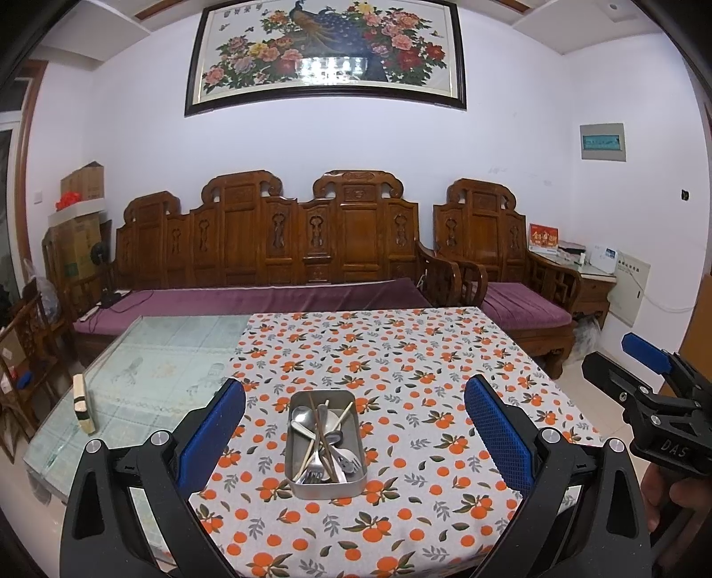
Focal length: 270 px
Q1. What's the depth of point (420,225) in this frame? Tell me briefly.
A1. In this image, the depth of point (420,225) is roughly 1.60m.

Q2. Camera-to-point (200,510) range? Tell me briefly.
A2. Point (200,510) lies at roughly 0.28m from the camera.

Q3. Depth estimate for point (588,294), please. Tell me briefly.
A3. Point (588,294) is at a depth of 1.22m.

Q4. Compare the depth of point (180,301) and point (444,375). Which is farther? Tell me briefly.
A4. Of the two, point (180,301) and point (444,375), the farther is point (180,301).

Q5. Tell me: point (514,120) or point (466,270), which is nearer the camera? Tell me briefly.
A5. Weighing point (514,120) against point (466,270) for camera distance, the nearer is point (466,270).

